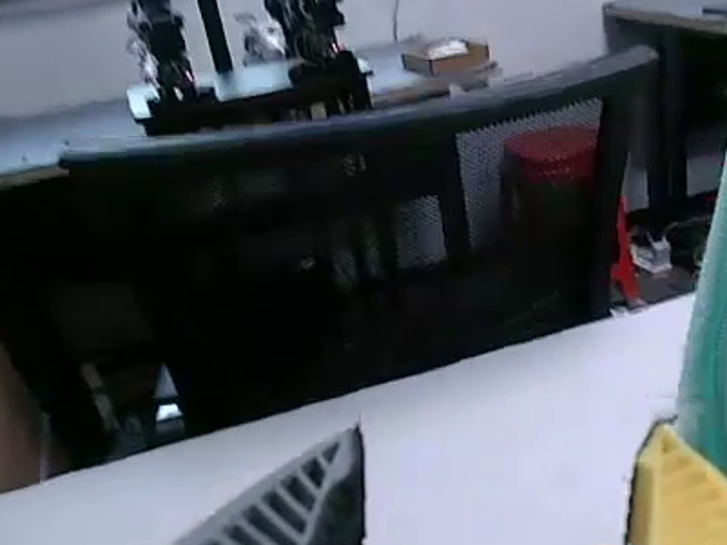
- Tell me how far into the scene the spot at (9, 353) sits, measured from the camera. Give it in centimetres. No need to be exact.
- Its depth is about 152 cm.
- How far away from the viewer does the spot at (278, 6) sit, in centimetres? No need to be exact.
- I'd say 136 cm.
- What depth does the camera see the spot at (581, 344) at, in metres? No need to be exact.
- The camera is 0.61 m from the spot at (581, 344).
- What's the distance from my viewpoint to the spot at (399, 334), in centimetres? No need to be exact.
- It's roughly 78 cm from the lens.
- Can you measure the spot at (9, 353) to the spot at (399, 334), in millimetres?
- Just about 997 mm.
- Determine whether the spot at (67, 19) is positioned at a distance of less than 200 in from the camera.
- Yes.
